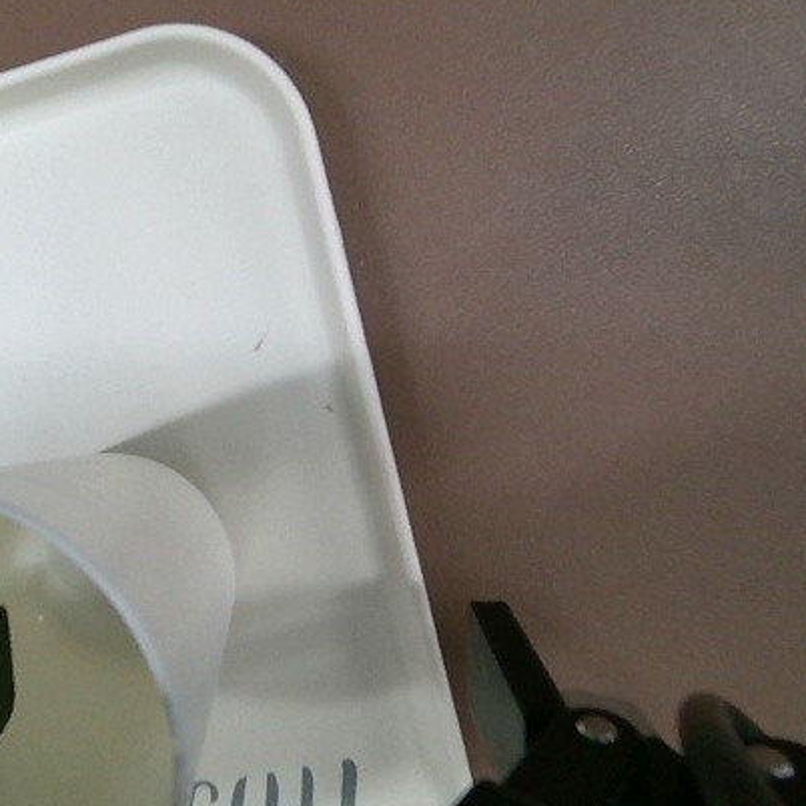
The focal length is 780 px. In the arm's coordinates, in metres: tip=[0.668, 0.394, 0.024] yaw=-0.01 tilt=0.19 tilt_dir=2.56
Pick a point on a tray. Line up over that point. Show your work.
Tray: pixel (69, 255)
Where the gripper would land: (238, 616)
Gap right in the picture ≈ -0.046 m
Gap up in the picture ≈ 0.080 m
Picture right, in the arm's axes = (cos(yaw), sin(yaw)) = (cos(-0.01), sin(-0.01)) = (1.000, -0.010)
Picture up, in the arm's axes = (-sin(yaw), cos(yaw)) = (0.010, 1.000)
Move = gap right × picture right + gap up × picture up = -0.046 × (1.000, -0.010) + 0.080 × (0.010, 1.000) = (-0.045, 0.080) m
Target = tip + move = (0.668, 0.394) + (-0.045, 0.080) = (0.623, 0.474) m
Length of the move = √((-0.045)² + 0.080²) = 0.092 m
Lined up before moving (within 0.02 m)? 0.092 ≥ 0.02, so no
